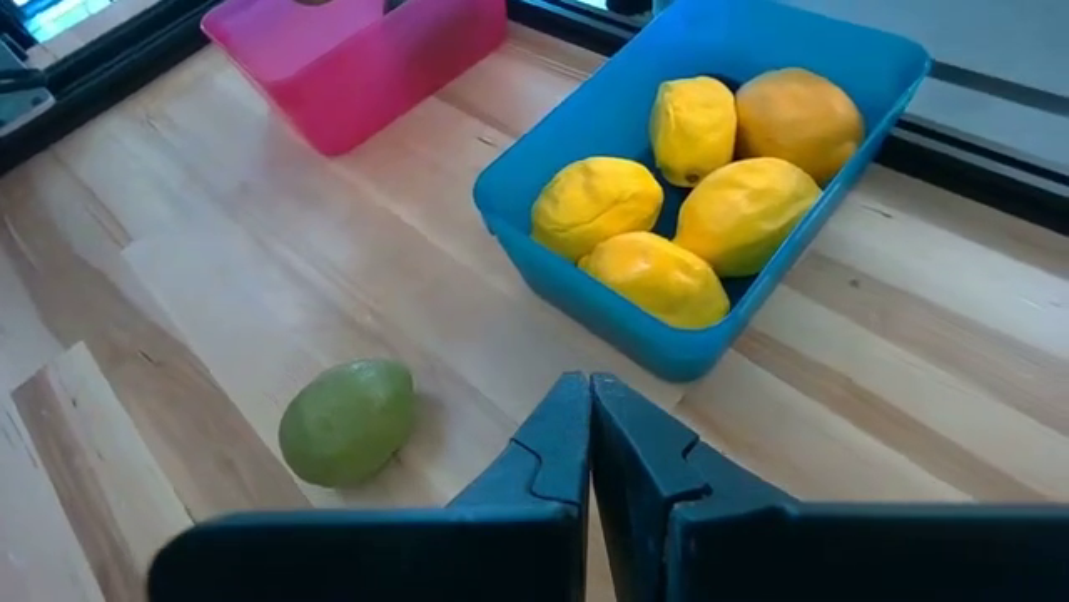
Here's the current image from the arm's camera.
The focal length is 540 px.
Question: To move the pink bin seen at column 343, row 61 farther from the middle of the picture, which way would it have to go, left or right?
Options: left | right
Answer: left

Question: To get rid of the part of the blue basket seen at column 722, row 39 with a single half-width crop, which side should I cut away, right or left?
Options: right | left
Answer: right

